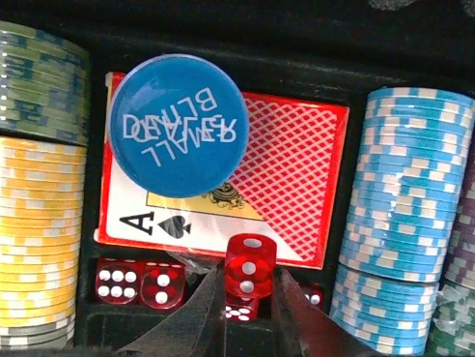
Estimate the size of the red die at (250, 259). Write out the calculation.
True size: about 2.2 cm
Edges: (248, 297), (252, 234)
Size in the image = sqrt((252 - 248)^2 + (297 - 234)^2) = 63 px
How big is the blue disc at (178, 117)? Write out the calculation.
True size: about 4.9 cm
Edges: (178, 54), (178, 197)
Size in the image = 197 - 54 = 143 px
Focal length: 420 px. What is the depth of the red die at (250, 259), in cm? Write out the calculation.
Depth = focal length * true size / size in the image = 420 * 2.2 / 63 = 14.7 cm
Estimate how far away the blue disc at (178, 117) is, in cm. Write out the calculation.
Depth = focal length * true size / size in the image = 420 * 4.9 / 143 = 14.4 cm
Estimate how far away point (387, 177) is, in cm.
14.9
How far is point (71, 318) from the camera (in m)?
0.167
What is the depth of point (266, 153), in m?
0.160
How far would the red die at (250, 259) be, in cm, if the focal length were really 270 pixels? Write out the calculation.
Depth = focal length * true size / size in the image = 270 * 2.2 / 63 = 9.4 cm
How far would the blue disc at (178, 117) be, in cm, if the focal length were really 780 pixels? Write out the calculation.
Depth = focal length * true size / size in the image = 780 * 4.9 / 143 = 26.7 cm
